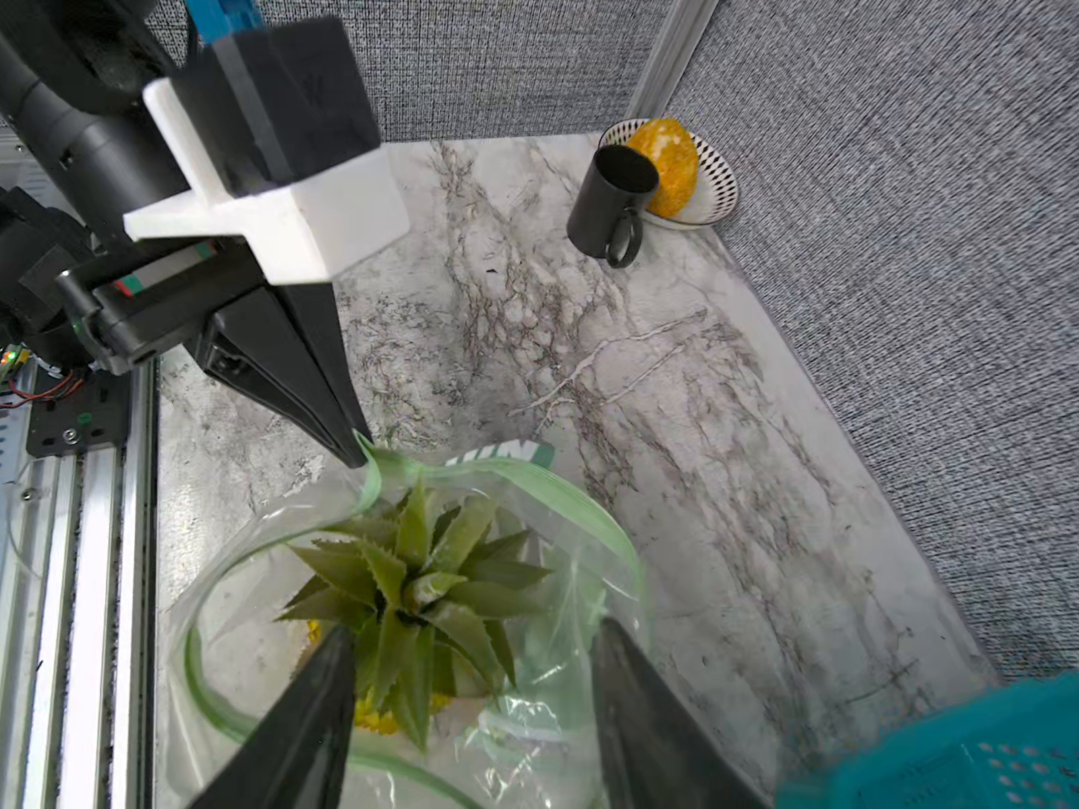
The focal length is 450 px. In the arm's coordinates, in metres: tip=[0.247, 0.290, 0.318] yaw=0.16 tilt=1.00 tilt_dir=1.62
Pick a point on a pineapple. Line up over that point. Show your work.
Pineapple: at (424, 585)
Spot straight below the gripper: (410, 669)
Error right in the image ≈ -0.007 m, after correcting for the viewing angle (in raw pixels, the point is right of the landing spot)
Error up in the image ≈ 0.023 m
Image right, in the arm's axes = (cos(yaw), sin(yaw)) = (cos(0.16), sin(0.16)) = (0.987, 0.159)
Image up, in the arm's axes = (-sin(yaw), cos(yaw)) = (-0.159, 0.987)
Move = error right · image right + error up · image up = -0.007 · (0.987, 0.159) + 0.023 · (-0.159, 0.987) = (-0.011, 0.022) m
Target = tip + move = (0.247, 0.290) + (-0.011, 0.022) = (0.236, 0.312) m
Length of the move = √((-0.011)² + 0.022²) = 0.025 m
Lined up before the move (within 0.02 m)? 0.025 ≥ 0.02, so no
